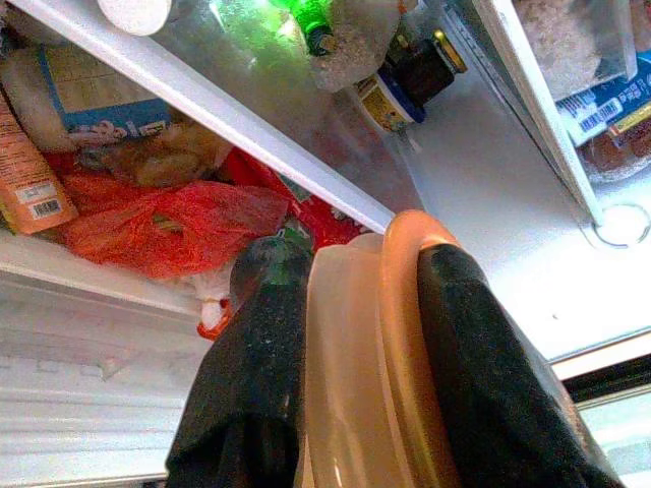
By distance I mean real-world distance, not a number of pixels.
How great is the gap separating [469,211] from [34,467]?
1.928 ft

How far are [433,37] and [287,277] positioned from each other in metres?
0.555

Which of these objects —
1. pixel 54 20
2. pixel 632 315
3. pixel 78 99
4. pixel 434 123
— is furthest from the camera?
pixel 434 123

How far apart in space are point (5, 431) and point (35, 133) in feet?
1.222

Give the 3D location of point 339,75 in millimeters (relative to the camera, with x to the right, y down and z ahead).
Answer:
(11, -193, 475)

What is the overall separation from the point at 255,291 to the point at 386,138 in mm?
515

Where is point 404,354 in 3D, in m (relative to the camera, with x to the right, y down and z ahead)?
(0.013, 0.019, 0.070)

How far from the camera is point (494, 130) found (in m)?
0.501

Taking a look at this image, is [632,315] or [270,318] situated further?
[632,315]

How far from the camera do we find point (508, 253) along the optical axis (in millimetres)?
458

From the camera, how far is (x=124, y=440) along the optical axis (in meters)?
0.558

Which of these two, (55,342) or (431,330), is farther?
(55,342)

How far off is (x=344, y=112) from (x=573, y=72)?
28.7 cm

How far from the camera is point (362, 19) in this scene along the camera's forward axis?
0.459 meters

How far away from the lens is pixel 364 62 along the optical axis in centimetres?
48.3

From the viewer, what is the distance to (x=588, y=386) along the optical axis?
1.295 ft

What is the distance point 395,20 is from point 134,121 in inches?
12.90

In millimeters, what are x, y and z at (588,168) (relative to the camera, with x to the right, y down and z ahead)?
(238, -68, 377)

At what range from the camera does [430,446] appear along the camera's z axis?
2.43 inches

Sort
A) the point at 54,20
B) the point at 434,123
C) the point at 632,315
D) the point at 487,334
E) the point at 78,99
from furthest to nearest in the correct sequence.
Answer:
1. the point at 434,123
2. the point at 632,315
3. the point at 78,99
4. the point at 54,20
5. the point at 487,334

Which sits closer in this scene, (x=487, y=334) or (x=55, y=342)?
(x=487, y=334)

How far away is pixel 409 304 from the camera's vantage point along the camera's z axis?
3.17 inches

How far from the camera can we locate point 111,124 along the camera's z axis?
1.075 ft
